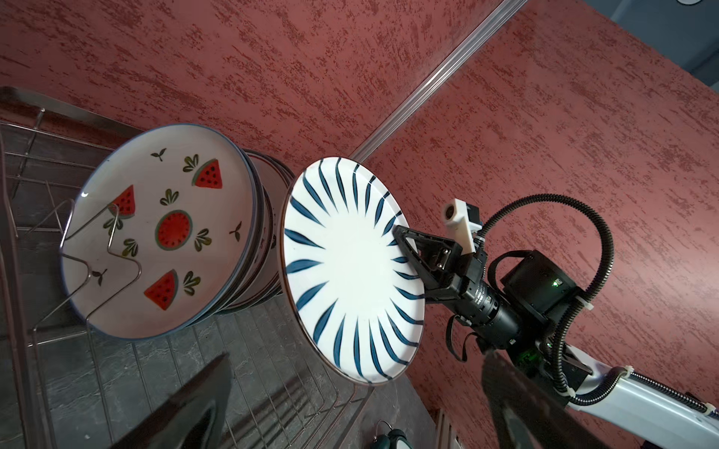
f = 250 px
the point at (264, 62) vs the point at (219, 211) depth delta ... 19.0 centimeters
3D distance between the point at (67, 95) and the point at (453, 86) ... 84.7 centimeters
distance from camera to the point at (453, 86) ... 77.7 centimeters
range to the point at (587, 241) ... 62.5 centimeters
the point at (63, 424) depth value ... 20.4 centimeters
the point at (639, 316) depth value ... 57.9 centimeters
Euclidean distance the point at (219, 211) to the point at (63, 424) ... 19.8 centimeters
